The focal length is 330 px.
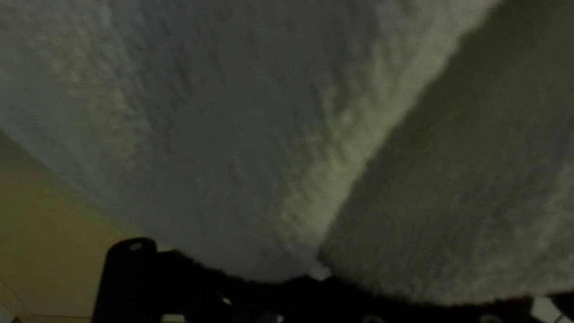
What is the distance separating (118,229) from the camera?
0.203 meters

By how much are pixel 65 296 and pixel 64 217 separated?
0.092 meters

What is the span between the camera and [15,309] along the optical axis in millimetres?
266

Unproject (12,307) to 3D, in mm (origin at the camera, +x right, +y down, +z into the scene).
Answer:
(-221, 116, 264)

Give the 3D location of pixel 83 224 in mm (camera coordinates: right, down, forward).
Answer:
(-126, 38, 202)

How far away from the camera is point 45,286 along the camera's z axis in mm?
246

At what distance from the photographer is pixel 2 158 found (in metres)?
0.176

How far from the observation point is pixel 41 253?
22.3 centimetres

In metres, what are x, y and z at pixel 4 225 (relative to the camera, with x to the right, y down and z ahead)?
(-0.179, 0.040, 0.208)

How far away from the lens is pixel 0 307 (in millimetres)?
263

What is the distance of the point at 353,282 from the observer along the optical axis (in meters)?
0.077

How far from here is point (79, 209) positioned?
19.5cm

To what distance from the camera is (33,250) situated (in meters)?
0.221
